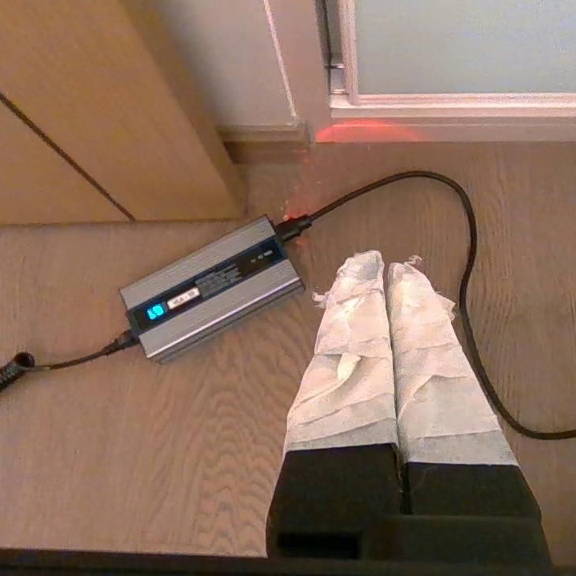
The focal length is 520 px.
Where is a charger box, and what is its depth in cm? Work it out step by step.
Location: (213, 289)
Edges: (132, 331), (286, 251)
Apparent size = sqrt((286 - 132)^2 + (331 - 251)^2) = 174 px
Physical size: about 22.6 cm
Depth = focal length * physical size / apparent size = 520 * 22.6 / 174 = 67.5 cm
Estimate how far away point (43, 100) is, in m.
0.491
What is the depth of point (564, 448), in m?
0.649
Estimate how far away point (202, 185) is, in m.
0.650
